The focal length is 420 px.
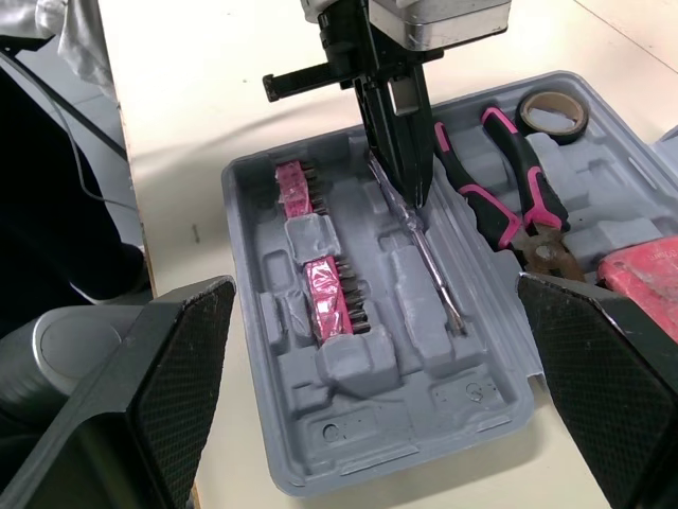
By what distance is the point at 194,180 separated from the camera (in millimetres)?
307

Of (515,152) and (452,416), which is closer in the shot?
(452,416)

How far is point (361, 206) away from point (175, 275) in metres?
0.128

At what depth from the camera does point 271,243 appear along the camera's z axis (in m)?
0.255

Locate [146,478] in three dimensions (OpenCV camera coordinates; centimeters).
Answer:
(-2.9, 3.3, 6.1)

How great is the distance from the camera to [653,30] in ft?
1.118

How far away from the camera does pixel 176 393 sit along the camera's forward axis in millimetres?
67

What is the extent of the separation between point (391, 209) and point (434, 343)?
0.087 metres

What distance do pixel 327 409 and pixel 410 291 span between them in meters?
0.074

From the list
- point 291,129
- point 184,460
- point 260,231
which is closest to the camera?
point 184,460

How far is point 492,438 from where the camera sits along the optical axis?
0.181 meters

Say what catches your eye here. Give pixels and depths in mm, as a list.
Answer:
- tape roll [552, 112]: 281 mm

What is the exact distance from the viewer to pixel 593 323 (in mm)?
73

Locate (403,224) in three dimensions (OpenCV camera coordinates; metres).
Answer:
(0.036, -0.020, 0.247)

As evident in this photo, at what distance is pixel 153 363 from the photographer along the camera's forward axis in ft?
0.203

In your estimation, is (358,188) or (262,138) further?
(262,138)

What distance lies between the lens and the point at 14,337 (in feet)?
0.953

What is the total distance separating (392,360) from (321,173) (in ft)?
0.434
